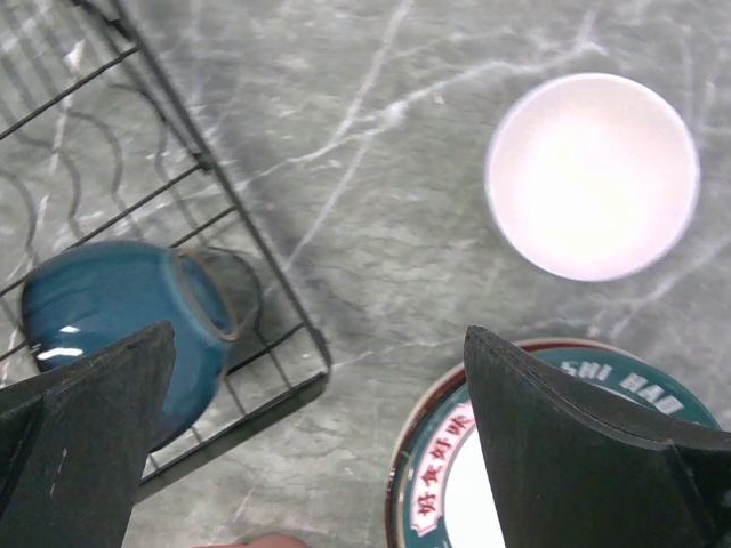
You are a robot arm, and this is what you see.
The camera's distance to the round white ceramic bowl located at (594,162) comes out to 11.9in.
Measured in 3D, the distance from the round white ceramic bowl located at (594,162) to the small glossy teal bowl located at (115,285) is 11.1in.
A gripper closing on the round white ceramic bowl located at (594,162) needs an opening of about 4.7in.
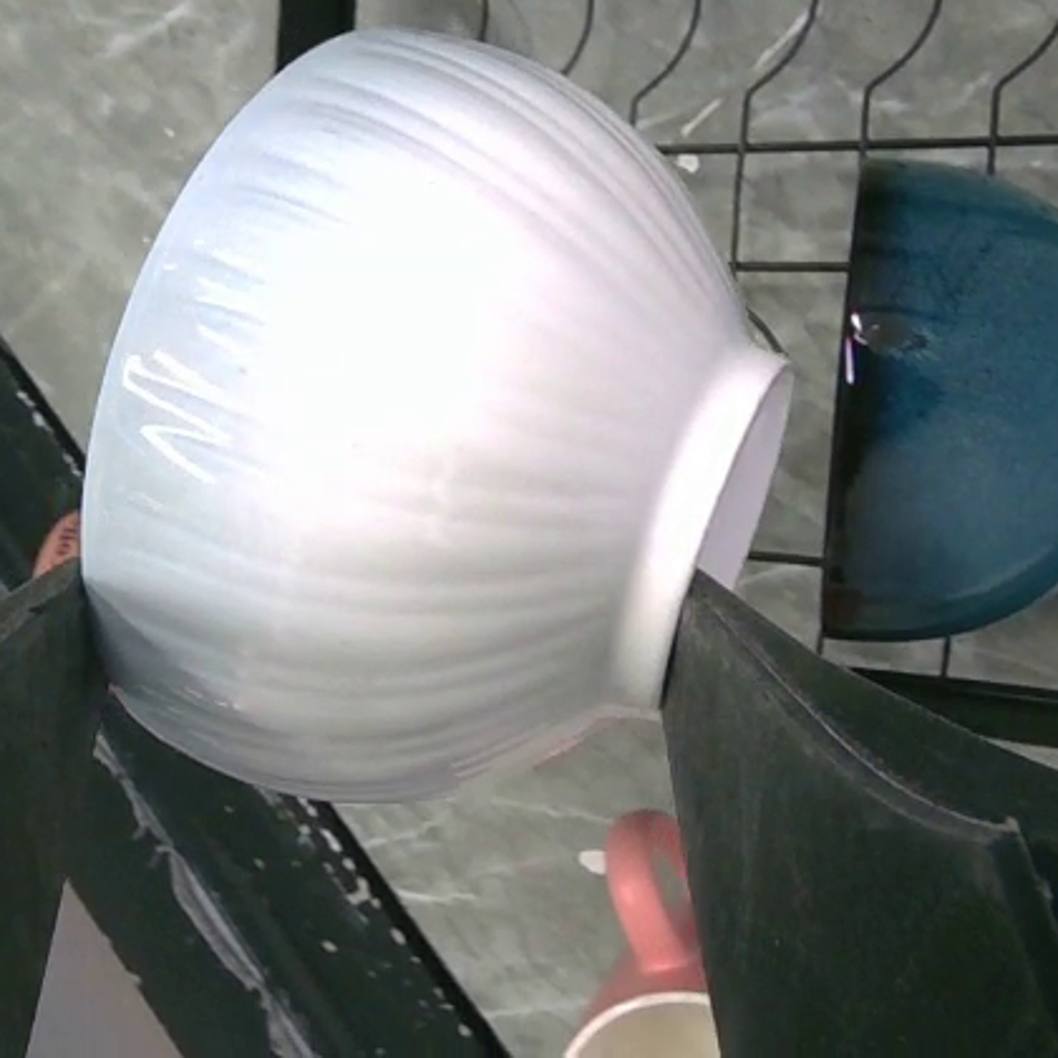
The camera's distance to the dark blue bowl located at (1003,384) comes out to 8.9in.
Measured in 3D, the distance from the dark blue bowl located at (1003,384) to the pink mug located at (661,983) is 6.7in.
